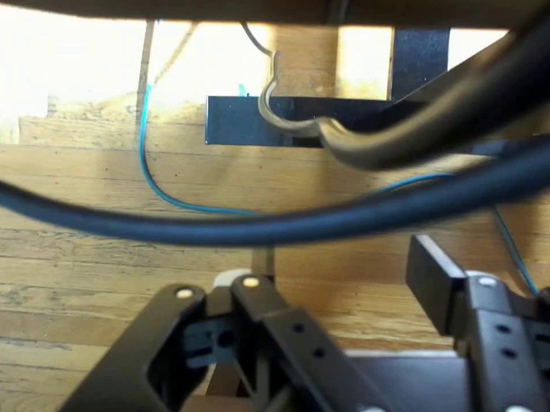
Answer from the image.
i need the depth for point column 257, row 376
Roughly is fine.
107 mm.

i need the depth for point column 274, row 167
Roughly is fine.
754 mm.

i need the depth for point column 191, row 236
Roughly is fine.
82 mm.

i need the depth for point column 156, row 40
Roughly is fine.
744 mm.

